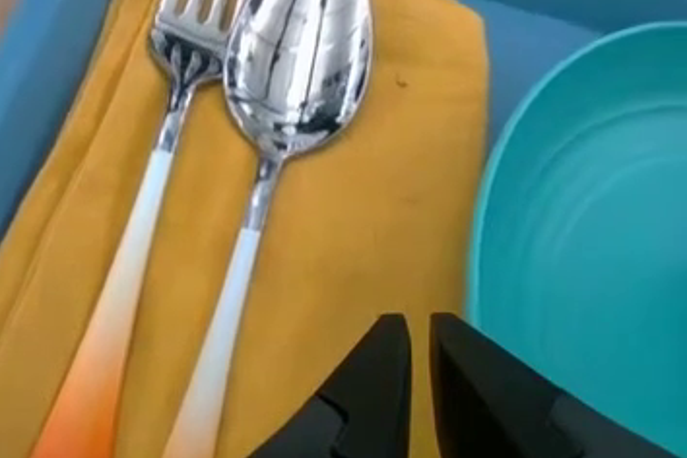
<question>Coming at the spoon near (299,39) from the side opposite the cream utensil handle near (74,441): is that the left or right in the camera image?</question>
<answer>Right</answer>
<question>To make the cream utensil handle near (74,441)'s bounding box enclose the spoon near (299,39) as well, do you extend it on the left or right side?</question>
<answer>Right</answer>
